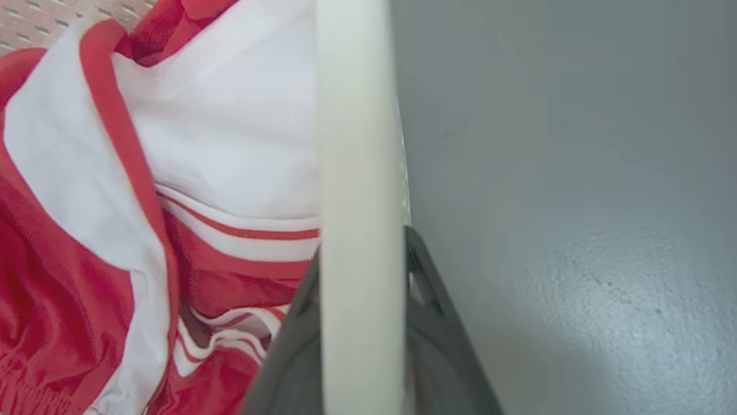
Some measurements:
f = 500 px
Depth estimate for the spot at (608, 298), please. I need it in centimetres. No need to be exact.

20 centimetres

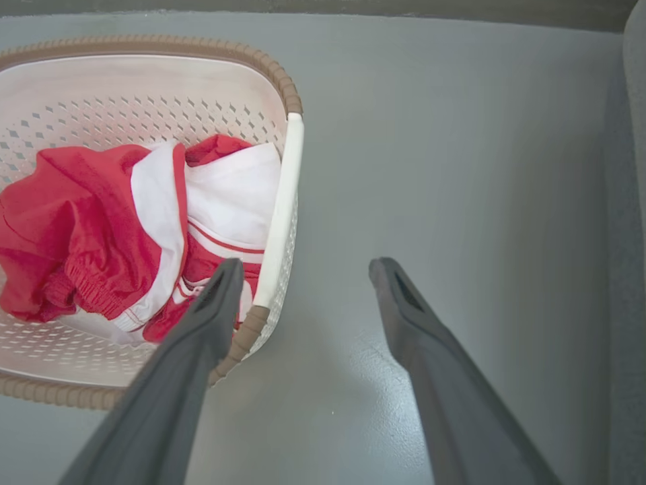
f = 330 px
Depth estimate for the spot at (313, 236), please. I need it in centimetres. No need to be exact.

32 centimetres

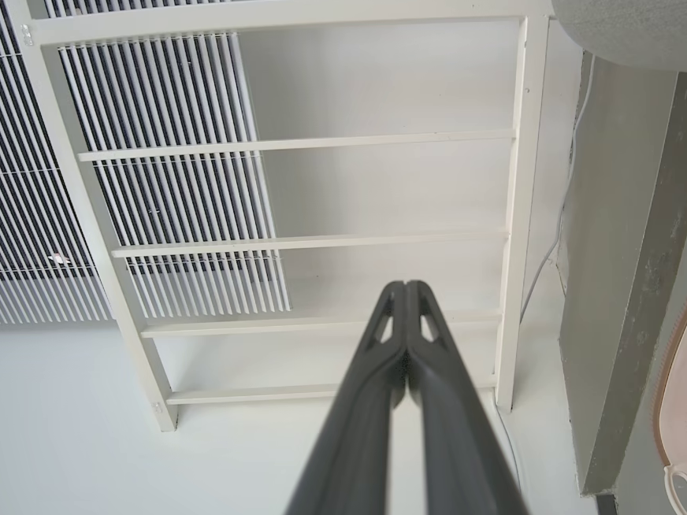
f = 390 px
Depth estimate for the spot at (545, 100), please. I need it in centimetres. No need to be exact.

82 centimetres

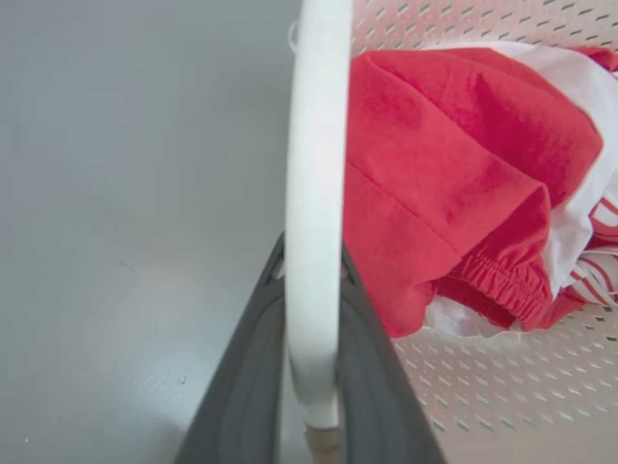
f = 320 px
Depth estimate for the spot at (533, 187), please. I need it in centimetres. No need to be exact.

13 centimetres

